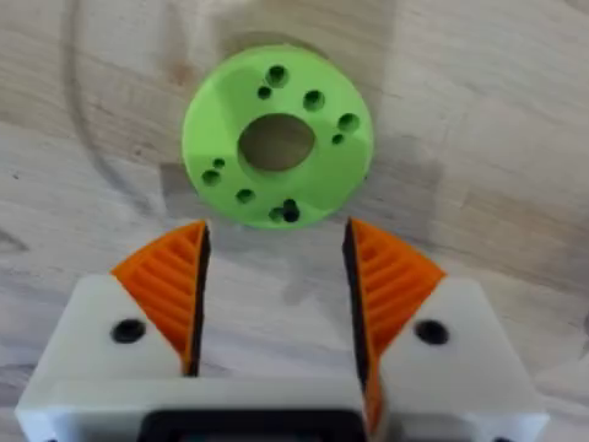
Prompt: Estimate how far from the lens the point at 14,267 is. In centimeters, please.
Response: 25 cm, roughly.

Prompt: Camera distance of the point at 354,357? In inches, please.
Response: Roughly 12 in.

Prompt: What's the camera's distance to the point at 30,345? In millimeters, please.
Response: Depth: 288 mm.

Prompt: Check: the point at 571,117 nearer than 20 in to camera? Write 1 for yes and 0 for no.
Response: 1

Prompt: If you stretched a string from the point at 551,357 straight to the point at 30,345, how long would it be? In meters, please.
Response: Straight line: 0.35 m.

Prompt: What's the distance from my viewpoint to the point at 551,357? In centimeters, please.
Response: About 32 cm from the camera.

